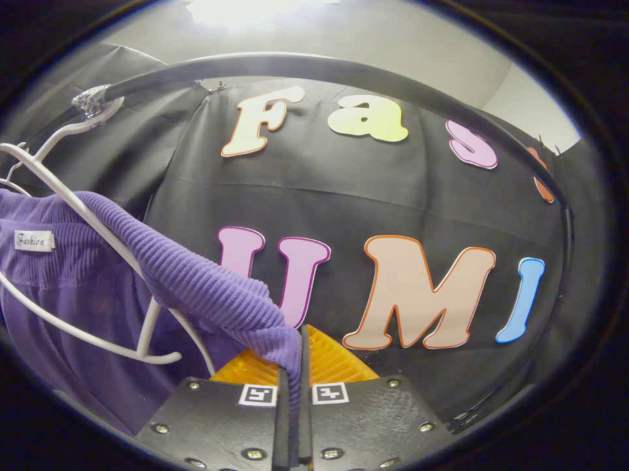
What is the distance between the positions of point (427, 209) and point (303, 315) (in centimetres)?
39.2

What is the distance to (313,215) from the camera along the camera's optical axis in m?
0.469

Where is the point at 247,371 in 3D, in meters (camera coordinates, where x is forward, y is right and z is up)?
(0.072, -0.028, -0.070)

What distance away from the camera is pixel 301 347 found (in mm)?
95

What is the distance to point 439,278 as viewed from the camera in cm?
38.5

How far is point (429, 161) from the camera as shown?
1.536ft

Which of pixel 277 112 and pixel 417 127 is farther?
pixel 277 112

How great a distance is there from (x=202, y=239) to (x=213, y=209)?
0.342 ft

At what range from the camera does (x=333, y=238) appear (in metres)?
0.448

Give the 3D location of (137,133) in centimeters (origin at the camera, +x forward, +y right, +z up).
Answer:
(46.0, -62.7, 43.9)

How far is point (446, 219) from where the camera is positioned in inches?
16.31

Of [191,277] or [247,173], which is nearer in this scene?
[191,277]

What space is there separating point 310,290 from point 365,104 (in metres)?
0.683

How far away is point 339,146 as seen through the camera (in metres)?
0.522

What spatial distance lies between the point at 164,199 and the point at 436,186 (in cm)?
80.2

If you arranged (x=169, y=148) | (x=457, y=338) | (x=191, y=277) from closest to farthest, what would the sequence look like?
(x=191, y=277) → (x=457, y=338) → (x=169, y=148)

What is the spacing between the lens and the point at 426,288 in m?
0.380

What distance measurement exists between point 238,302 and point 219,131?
2.652 feet

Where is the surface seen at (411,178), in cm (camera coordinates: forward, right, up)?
(45.4, 24.0, 15.8)

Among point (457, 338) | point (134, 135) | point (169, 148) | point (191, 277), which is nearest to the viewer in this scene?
point (191, 277)

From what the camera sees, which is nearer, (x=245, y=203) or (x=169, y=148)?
(x=245, y=203)

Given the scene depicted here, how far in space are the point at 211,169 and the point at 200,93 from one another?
0.695 meters

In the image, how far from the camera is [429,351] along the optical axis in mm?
367
